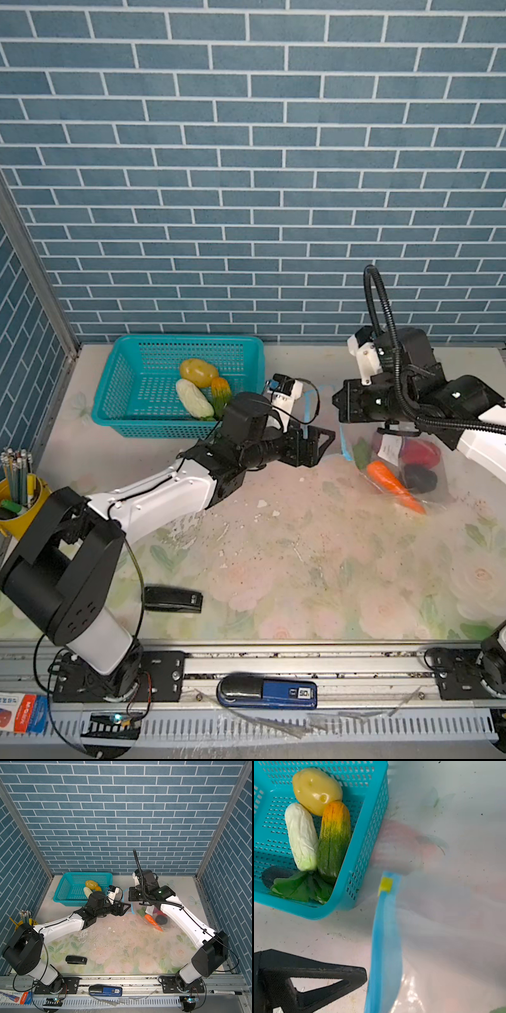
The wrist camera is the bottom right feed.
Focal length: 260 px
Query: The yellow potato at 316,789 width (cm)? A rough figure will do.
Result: 7 cm
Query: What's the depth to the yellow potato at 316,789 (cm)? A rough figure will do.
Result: 41 cm
